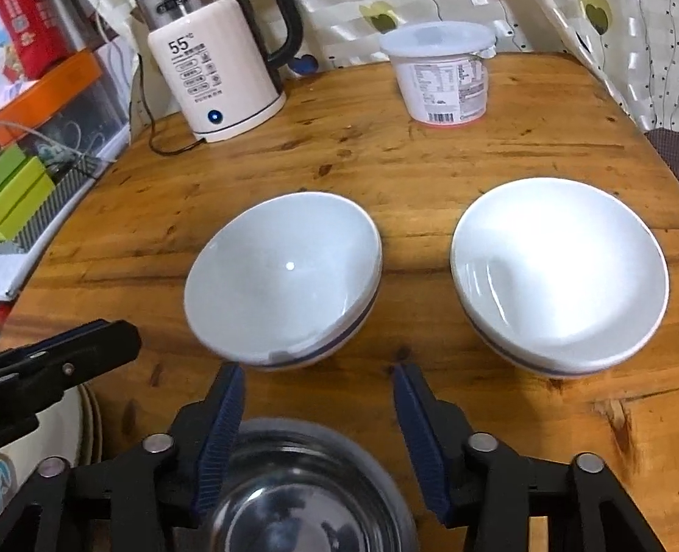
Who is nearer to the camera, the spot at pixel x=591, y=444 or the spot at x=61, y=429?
the spot at pixel x=591, y=444
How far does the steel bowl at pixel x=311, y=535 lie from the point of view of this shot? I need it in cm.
15.5 cm
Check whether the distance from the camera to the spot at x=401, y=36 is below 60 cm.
yep
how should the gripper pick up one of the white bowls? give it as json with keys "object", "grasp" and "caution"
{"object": "white bowl", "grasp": "pinch the rim with one finger inside and one outside", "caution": "grip gently and lift slowly so it doesn't slip or chip"}
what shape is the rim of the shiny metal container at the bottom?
round
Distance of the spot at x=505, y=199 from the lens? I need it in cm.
18.3 cm
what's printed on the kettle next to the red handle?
the handle is black, not red
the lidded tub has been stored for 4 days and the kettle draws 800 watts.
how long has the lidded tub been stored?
it has been stored for 4 days.
